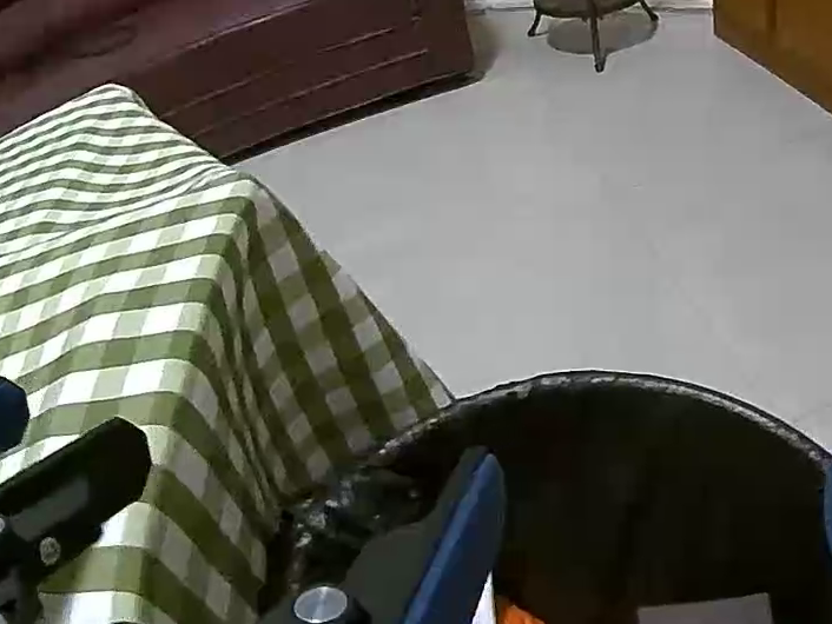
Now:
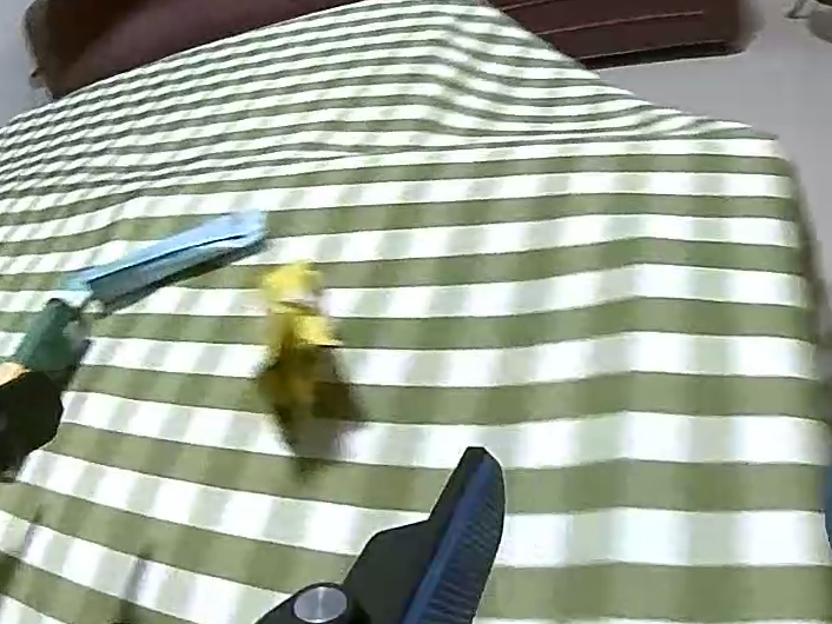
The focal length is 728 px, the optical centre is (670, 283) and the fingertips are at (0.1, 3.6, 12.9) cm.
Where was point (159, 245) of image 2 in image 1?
out of view
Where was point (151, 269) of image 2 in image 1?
out of view
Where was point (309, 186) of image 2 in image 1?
out of view
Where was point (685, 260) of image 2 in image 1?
[123, 307]
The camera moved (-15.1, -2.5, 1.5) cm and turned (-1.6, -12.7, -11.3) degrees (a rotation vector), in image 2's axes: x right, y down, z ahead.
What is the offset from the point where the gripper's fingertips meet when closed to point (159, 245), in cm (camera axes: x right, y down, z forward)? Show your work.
Same point in image 1: out of view, so can't triangulate
Depth by eye ~ 24.8 cm
Right of the camera ~ -21.3 cm
Down from the camera ~ -1.6 cm
From the fingertips = (right, down, depth) - fingertips = (-21.3, -1.6, 24.8) - (0.1, 3.6, 12.9) = (-21.4, -5.2, 11.9) cm
Between the fingers? no
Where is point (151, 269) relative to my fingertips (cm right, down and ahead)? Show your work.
Same point in image 1: out of view, so can't triangulate
Depth by eye ~ 24.1 cm
Right of the camera ~ -21.1 cm
Down from the camera ~ -0.6 cm
From the fingertips = (right, down, depth) - fingertips = (-21.1, -0.6, 24.1) - (0.1, 3.6, 12.9) = (-21.2, -4.2, 11.2) cm
Between the fingers? no
